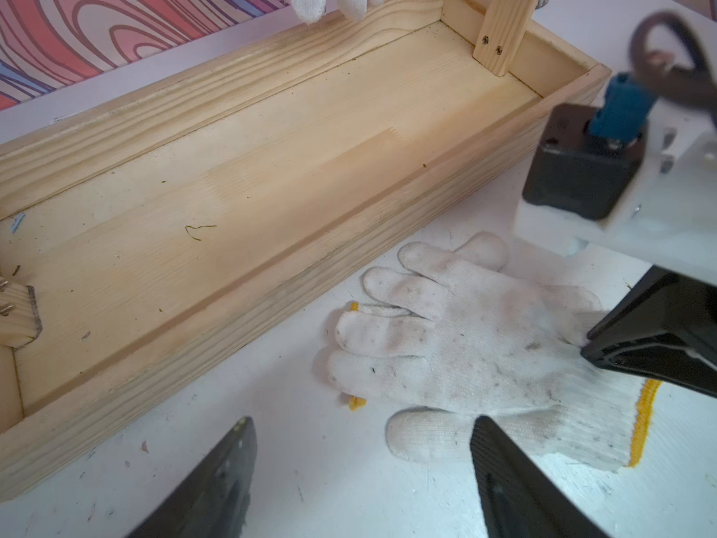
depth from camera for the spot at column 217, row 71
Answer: 289 millimeters
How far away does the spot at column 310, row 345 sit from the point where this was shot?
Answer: 230 millimeters
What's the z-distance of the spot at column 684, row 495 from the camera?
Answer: 188 millimeters
